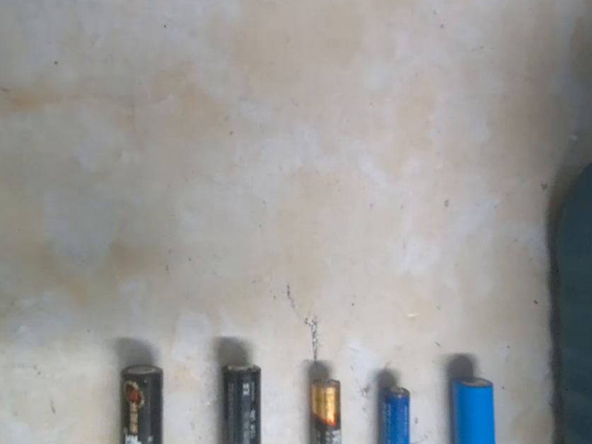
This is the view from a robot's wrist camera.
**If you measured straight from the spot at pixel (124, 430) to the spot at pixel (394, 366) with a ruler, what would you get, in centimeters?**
approx 9.9 centimeters

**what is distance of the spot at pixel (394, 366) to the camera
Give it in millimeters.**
181 millimeters, roughly.

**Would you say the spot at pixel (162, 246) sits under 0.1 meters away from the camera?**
no

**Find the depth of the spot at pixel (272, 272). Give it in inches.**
6.7 inches or so.

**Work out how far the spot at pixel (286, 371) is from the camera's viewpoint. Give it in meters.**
Looks like 0.170 meters.

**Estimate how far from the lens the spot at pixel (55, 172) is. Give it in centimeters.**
15.3 centimeters, roughly.

